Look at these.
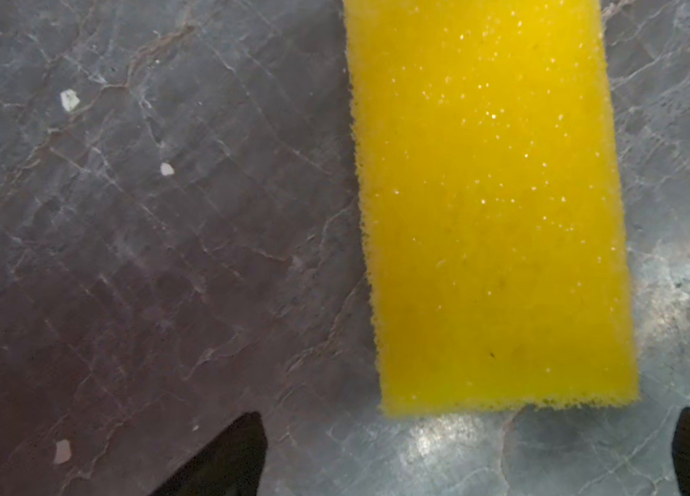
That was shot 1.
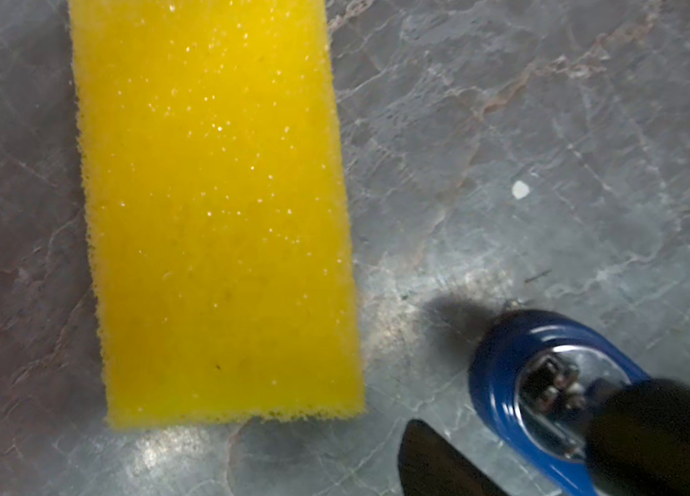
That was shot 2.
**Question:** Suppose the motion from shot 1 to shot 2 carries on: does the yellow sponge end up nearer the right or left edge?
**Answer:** Left.

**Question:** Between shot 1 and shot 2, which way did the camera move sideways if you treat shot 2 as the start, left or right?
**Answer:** Left.

